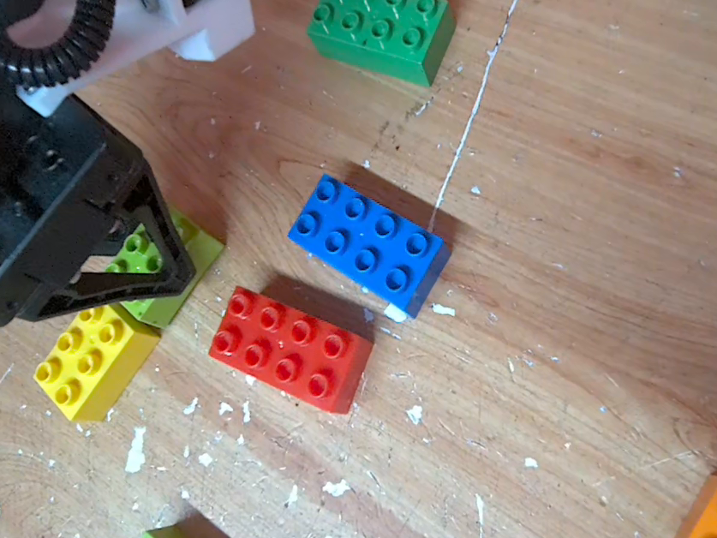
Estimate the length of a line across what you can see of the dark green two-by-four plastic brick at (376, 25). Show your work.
Physical size ≈ 6.6 cm
Edges: (315, 7), (447, 47)
Size in the image = √((447 − 315)² + (47 − 7)²) = 138 px
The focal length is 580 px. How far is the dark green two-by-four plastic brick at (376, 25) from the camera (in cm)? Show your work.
Depth = focal length × physical size / size in the image = 580 × 6.6 / 138 = 27.7 cm
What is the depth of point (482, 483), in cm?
23.1
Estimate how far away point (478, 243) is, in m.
0.25
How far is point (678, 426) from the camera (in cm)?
21.8
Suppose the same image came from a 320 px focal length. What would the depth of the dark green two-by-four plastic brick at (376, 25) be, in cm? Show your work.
Depth = focal length × physical size / size in the image = 320 × 6.6 / 138 = 15.3 cm
